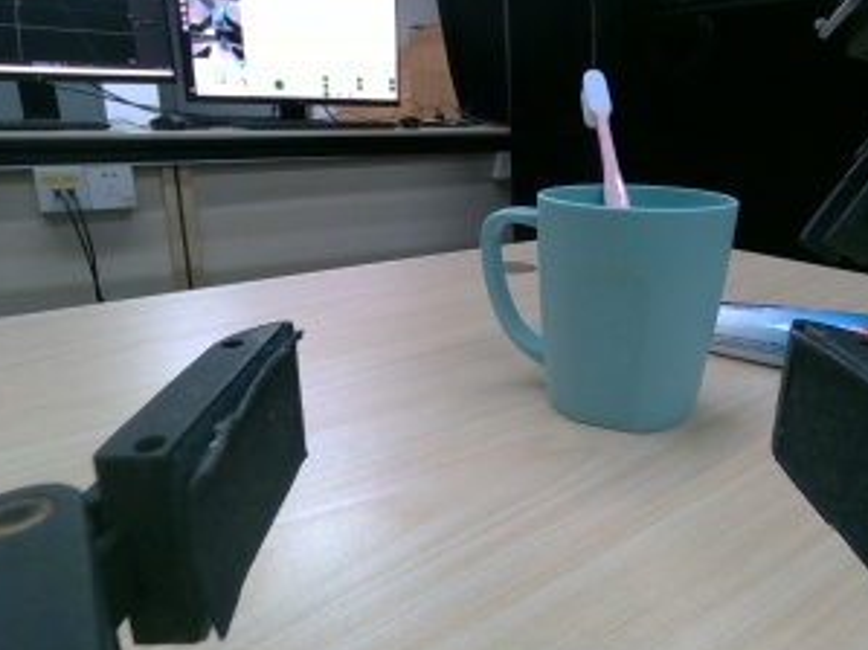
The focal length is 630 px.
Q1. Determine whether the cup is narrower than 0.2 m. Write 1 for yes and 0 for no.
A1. 1

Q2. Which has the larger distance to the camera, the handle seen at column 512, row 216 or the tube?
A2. the tube

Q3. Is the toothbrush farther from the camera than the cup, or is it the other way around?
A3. the toothbrush

